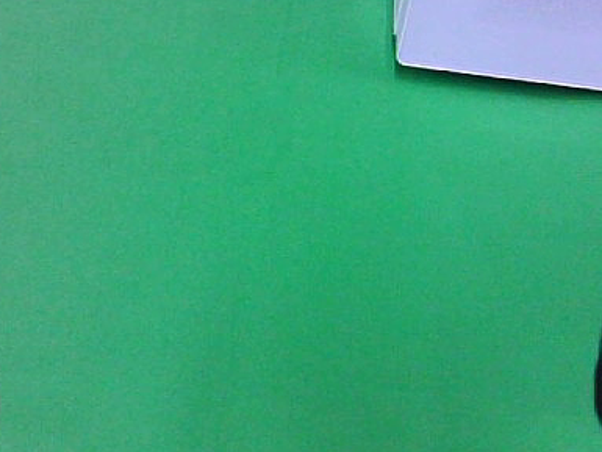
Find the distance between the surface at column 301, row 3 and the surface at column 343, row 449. 33.4 cm
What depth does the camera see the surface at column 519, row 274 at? 44.0 cm
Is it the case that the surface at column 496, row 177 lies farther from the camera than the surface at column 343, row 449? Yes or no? yes
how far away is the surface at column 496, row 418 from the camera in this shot 39.3 cm
